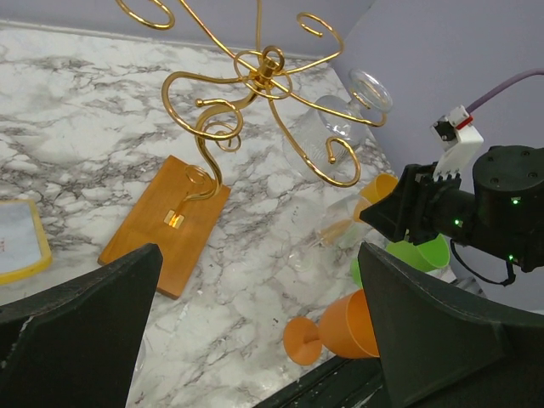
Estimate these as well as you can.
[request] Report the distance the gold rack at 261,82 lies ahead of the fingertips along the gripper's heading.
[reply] Counting only the direction the gripper points, the gold rack at 261,82 is ahead of the jaw tips by 0.189 m.
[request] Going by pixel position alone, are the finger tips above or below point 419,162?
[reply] In the 2D image, the finger tips are below point 419,162.
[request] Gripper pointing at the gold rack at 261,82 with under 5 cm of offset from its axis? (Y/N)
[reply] Y
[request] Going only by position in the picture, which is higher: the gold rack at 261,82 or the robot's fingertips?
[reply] In the picture, the gold rack at 261,82 appears higher than the robot's fingertips.
